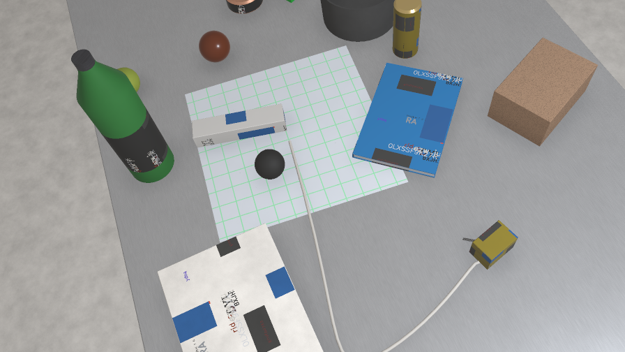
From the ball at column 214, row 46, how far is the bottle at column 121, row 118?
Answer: 32.8 cm
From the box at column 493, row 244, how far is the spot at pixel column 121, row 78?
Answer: 65.7 cm
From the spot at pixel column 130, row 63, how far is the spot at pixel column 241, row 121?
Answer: 34.1 cm
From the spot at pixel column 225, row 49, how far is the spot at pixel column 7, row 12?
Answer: 182.0 cm
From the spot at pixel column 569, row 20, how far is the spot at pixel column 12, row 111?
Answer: 218.4 cm
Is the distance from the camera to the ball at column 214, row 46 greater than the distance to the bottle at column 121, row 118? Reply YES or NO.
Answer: YES.
